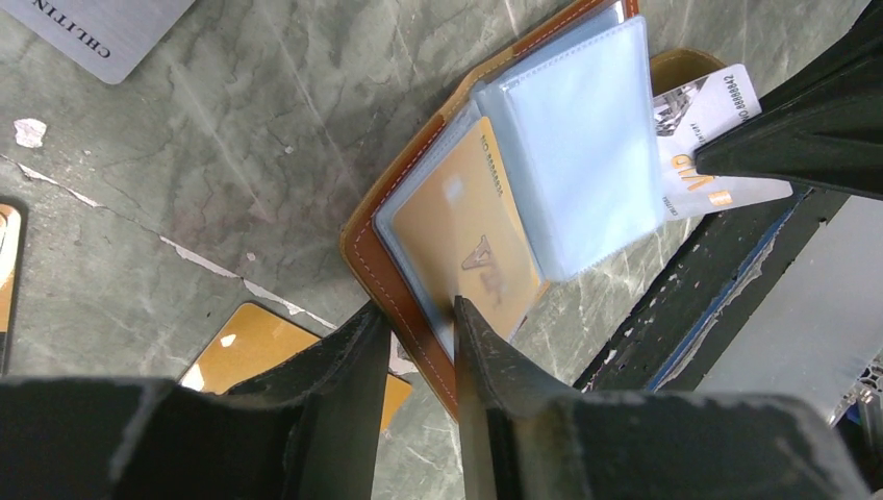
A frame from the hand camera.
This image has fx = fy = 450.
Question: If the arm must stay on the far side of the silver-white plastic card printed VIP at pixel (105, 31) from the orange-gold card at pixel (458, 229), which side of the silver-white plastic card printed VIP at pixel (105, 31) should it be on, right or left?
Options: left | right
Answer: left

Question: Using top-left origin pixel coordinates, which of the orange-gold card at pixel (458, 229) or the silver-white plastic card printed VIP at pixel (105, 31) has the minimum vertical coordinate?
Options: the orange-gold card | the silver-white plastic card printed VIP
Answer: the silver-white plastic card printed VIP

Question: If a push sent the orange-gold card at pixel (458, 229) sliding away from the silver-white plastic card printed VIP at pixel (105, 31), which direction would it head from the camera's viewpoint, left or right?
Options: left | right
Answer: right

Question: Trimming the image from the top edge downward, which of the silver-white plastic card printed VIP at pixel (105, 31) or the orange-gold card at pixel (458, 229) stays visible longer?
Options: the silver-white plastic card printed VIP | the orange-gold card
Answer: the orange-gold card

